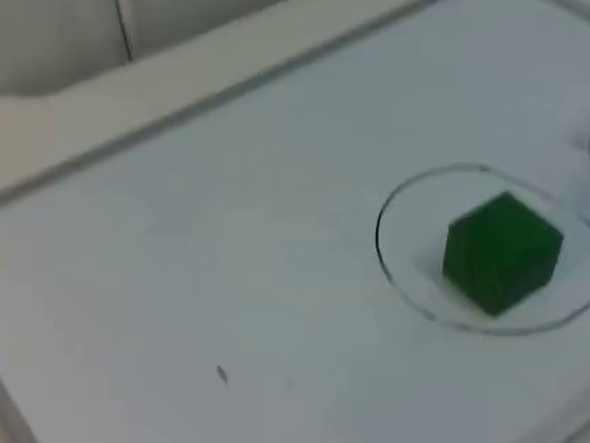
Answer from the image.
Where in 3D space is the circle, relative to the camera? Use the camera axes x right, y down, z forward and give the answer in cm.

[8.0, -2.1, 60.4]

